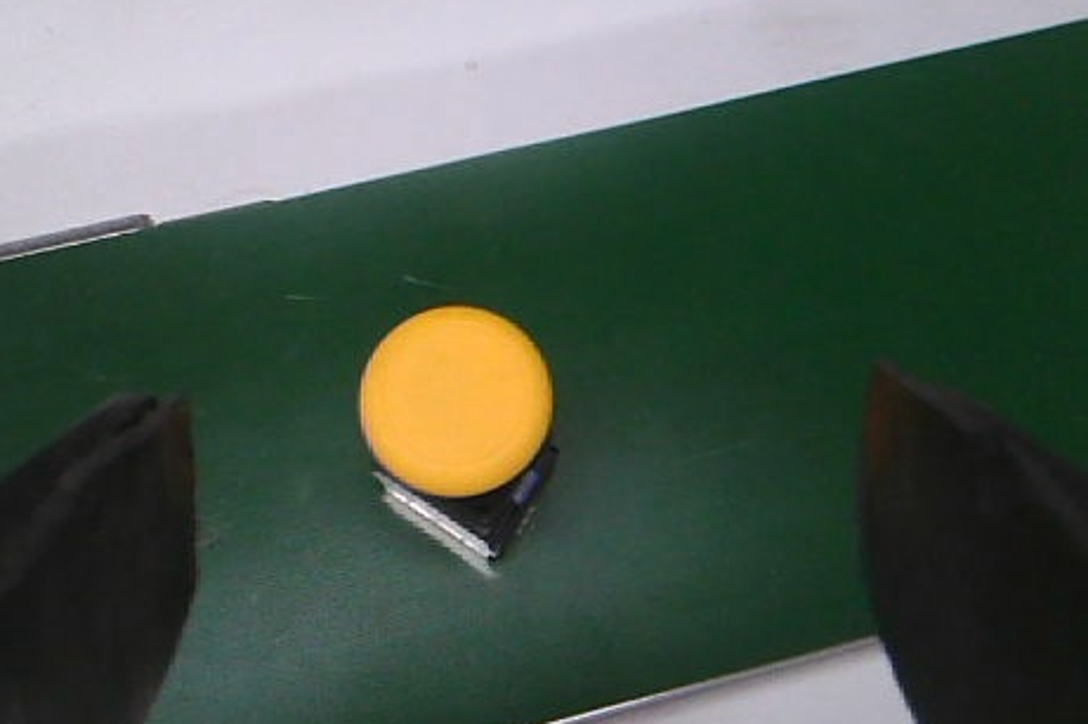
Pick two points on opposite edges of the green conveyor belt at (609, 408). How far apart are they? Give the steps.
Actual span ≈ 14.5 cm
Opposite edges: (551, 144), (670, 685)
Span in pixels = √((670 - 551)² + (685 - 144)²) = 554 px
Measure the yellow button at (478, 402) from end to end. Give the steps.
Actual span ≈ 3.9 cm
Opposite edges: (359, 402), (551, 402)
Span in pixels = 551 - 359 = 192 px
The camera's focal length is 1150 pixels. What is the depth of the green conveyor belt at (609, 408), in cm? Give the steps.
Distance = focal length × actual span / span in pixels = 1150 × 14.5 / 554 = 30.1 cm
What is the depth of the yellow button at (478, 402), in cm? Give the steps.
Distance = focal length × actual span / span in pixels = 1150 × 3.9 / 192 = 23.4 cm
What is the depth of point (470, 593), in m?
0.282
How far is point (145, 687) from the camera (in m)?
0.102
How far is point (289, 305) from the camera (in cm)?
31.2
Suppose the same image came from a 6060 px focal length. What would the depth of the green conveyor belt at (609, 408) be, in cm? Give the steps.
Distance = focal length × actual span / span in pixels = 6060 × 14.5 / 554 = 158.6 cm
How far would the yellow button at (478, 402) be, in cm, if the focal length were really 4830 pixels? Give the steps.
Distance = focal length × actual span / span in pixels = 4830 × 3.9 / 192 = 98.1 cm
